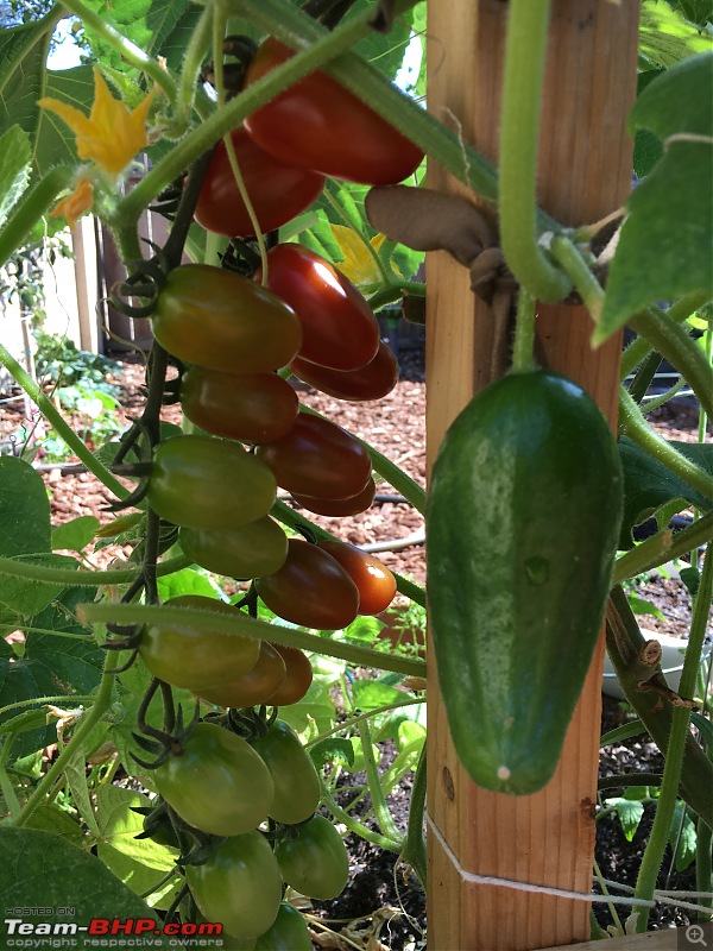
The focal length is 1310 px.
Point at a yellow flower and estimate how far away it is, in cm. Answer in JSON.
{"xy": [106, 127], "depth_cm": 40.0}
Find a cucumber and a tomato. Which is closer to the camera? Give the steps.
Cucumber: at (519, 571), depth ≈ 36.6 cm
Tomato: at (328, 127), depth ≈ 40.7 cm
Comparison: 36.6 < 40.7
Closer to the camera: cucumber
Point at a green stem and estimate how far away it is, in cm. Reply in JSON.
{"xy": [247, 630], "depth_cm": 42.7}
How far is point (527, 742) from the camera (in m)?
0.362
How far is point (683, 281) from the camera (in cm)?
31.6
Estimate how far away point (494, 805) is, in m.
0.448
